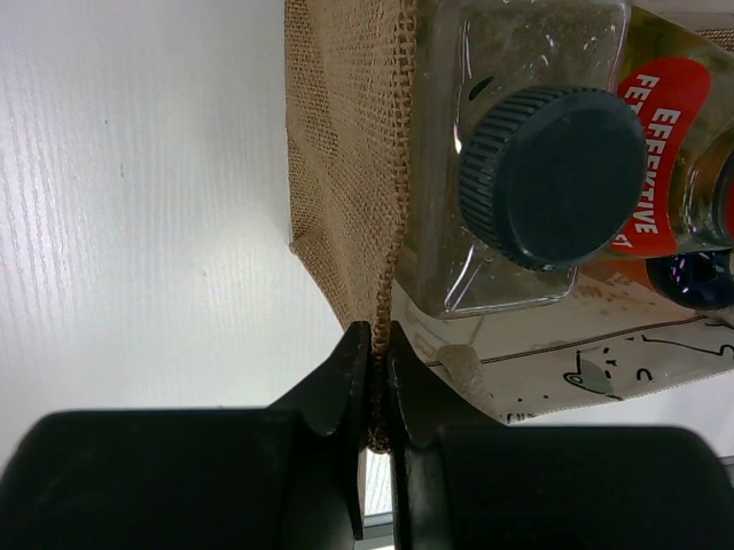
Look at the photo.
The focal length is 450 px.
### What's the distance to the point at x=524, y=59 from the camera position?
8.5 cm

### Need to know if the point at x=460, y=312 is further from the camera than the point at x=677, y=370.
no

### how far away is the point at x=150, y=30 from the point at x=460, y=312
19.6 cm

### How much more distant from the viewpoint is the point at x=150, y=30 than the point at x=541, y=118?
12.6 cm

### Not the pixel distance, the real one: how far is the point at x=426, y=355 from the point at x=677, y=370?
9.0 cm

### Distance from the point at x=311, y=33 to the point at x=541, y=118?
13.0 cm

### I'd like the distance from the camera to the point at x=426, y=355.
15.5 cm

